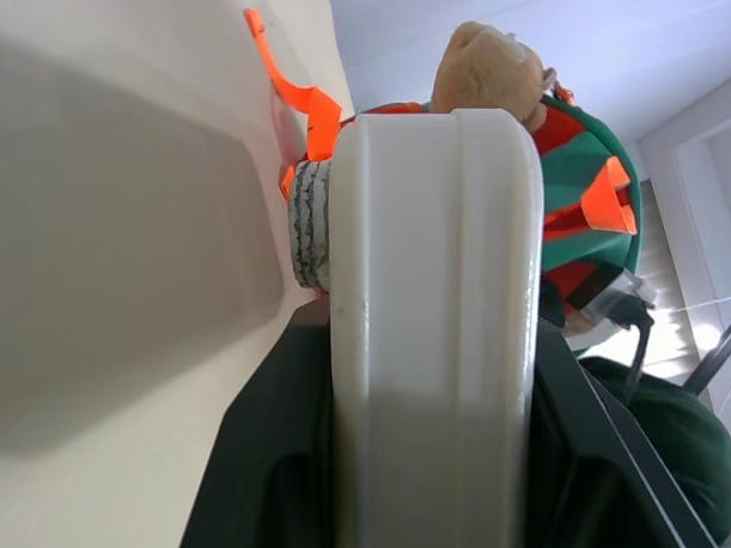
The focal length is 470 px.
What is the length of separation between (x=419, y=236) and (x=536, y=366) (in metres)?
0.025

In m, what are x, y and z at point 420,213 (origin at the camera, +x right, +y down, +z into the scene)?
(0.007, -0.008, 0.064)

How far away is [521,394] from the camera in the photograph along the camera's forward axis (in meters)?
0.061

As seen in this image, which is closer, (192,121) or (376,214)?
(376,214)

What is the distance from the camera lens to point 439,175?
0.210ft

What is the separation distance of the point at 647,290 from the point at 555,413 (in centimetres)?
27.7

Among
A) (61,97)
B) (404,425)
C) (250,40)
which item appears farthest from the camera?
(250,40)

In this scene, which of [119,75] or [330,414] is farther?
[119,75]

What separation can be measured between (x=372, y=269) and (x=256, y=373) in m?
0.022

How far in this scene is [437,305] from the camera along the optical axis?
6.2 cm

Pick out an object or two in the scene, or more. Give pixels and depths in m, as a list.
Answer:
- box [433, 323]: 0.062 m

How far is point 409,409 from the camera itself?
6.1 cm

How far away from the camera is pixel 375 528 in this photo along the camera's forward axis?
0.204 ft

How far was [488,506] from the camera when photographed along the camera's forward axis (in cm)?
6.1

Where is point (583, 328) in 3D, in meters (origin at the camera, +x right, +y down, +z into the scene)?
(0.138, 0.034, 0.295)

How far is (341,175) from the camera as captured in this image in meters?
0.065

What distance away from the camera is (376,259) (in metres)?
0.063
